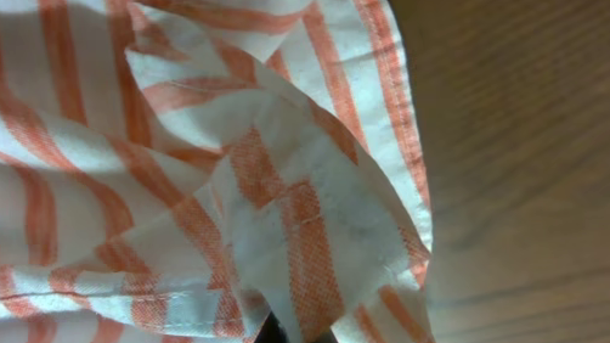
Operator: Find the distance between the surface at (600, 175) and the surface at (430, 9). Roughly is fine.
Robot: 5 in.
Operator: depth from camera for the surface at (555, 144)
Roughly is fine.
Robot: 7 in.
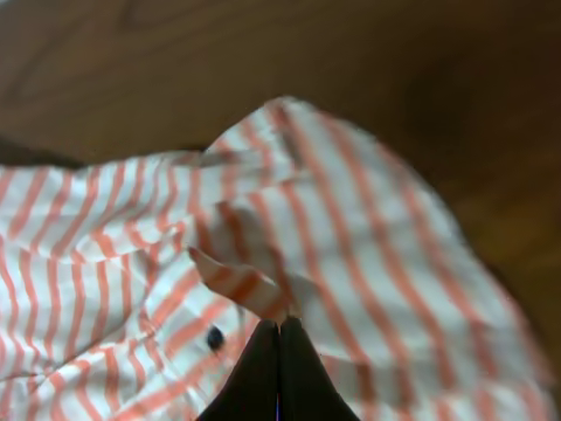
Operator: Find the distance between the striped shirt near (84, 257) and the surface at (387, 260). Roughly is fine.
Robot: 8 in.
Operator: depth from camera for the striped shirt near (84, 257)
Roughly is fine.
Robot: 11 in.
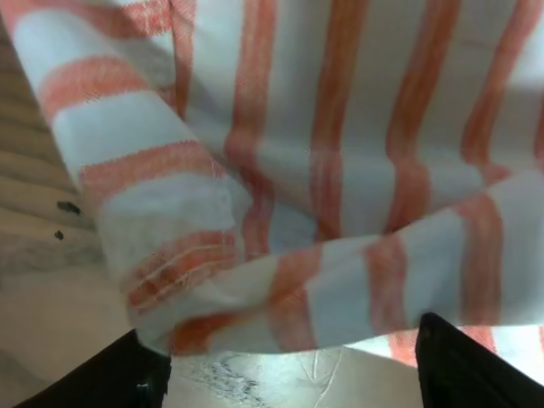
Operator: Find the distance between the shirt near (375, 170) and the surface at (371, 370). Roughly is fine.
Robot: 3 in.
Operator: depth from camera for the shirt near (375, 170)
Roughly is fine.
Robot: 4 in.
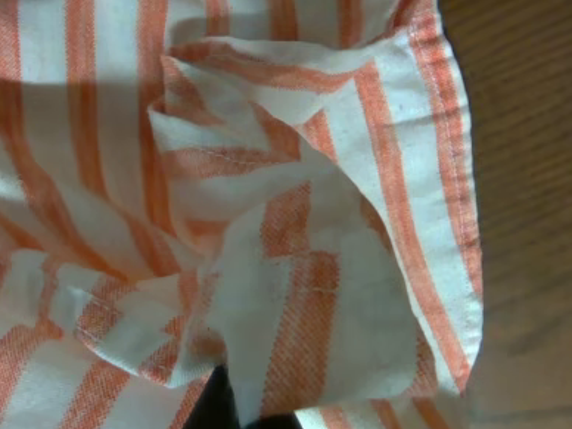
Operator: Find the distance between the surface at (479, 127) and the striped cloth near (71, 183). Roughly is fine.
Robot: 6 in.
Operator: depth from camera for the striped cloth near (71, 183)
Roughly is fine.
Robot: 6 in.
